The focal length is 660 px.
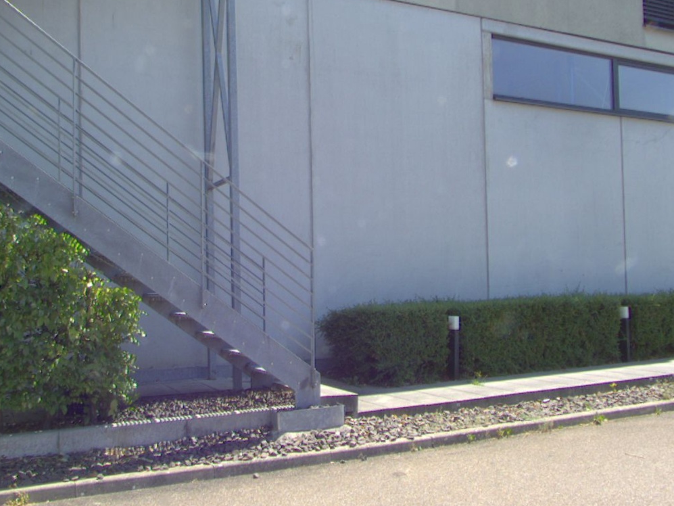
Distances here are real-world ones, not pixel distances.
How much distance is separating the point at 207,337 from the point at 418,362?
2669mm

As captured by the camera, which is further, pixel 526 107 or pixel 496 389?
pixel 526 107

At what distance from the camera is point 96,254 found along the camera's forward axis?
495cm

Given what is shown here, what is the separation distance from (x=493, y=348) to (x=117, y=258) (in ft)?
16.2

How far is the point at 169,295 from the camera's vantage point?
5209 mm

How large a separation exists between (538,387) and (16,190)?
5.73 meters

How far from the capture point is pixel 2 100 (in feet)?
18.4

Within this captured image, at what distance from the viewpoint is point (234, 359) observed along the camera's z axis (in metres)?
6.44

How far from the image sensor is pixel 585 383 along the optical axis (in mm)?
7965

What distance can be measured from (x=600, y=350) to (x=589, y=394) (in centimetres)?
178

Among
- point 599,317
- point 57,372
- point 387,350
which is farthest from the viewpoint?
point 599,317

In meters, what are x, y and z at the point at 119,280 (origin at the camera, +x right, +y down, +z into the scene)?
(-1.96, 0.24, 5.82)

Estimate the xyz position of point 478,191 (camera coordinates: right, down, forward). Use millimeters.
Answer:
(2013, -852, 9854)

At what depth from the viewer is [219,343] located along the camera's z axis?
6048 mm

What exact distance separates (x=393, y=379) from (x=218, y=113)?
3570 mm

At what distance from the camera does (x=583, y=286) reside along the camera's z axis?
10.7m

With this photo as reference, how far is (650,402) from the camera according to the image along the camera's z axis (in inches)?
298

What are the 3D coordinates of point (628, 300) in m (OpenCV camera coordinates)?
(4.04, 0.64, 9.81)

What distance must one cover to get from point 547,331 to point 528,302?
1.38 ft

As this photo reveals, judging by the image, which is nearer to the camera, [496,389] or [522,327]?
[496,389]

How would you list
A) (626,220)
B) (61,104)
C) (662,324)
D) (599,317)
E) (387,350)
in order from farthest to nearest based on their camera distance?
(626,220) > (662,324) > (599,317) > (387,350) > (61,104)

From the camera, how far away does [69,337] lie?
4787 millimetres

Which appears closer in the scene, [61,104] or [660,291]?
[61,104]
